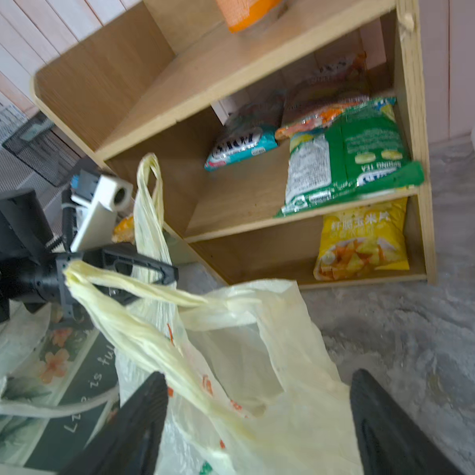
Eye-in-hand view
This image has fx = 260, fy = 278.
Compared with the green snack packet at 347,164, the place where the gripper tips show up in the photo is lower.
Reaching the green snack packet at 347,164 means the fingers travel 90 mm to the right, 28 mm up and 193 mm forward.
